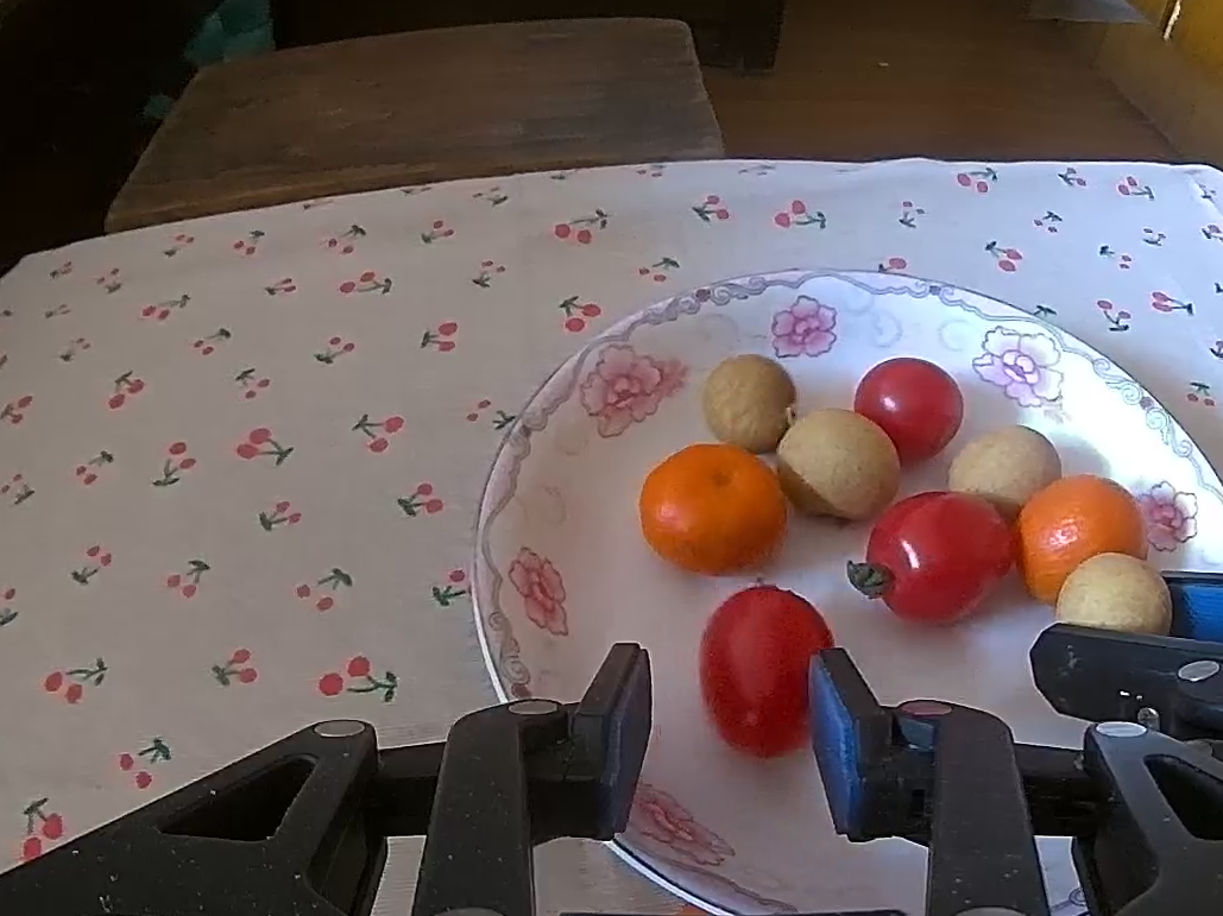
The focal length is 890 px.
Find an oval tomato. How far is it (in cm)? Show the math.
Pixel: (760, 668)
Endpoints: (737, 749), (780, 589)
Span in pixels = √((780 − 737)² + (749 − 589)²) = 166 px
Actual span ≈ 3.3 cm
Depth = focal length × actual span ÷ span in pixels = 890 × 3.3 ÷ 166 = 17.7 cm
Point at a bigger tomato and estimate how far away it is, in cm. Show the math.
Pixel: (938, 555)
Endpoints: (886, 605), (988, 504)
Span in pixels = √((988 − 886)² + (605 − 504)²) = 144 px
Actual span ≈ 3.3 cm
Depth = focal length × actual span ÷ span in pixels = 890 × 3.3 ÷ 144 = 20.4 cm
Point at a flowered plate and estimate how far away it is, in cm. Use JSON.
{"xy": [549, 600], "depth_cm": 18.7}
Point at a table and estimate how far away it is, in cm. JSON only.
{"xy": [145, 398], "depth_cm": 24.0}
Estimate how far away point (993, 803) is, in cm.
8.2
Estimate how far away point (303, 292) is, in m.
0.28
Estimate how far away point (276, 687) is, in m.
0.18
